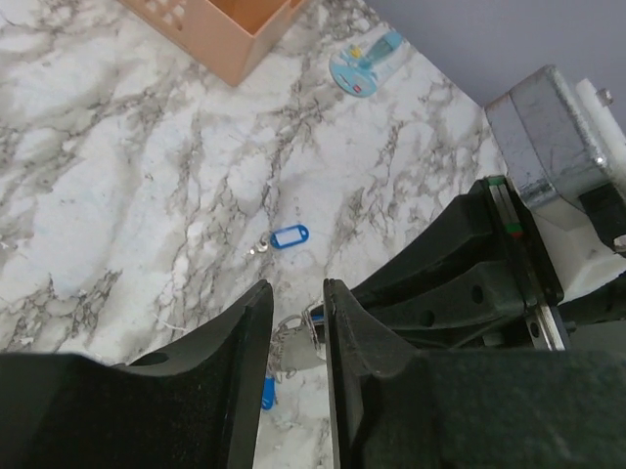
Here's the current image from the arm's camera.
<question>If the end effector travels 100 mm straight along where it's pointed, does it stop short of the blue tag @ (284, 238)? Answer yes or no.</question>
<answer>yes</answer>
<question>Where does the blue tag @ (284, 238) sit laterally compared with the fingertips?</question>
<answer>28 mm to the left</answer>
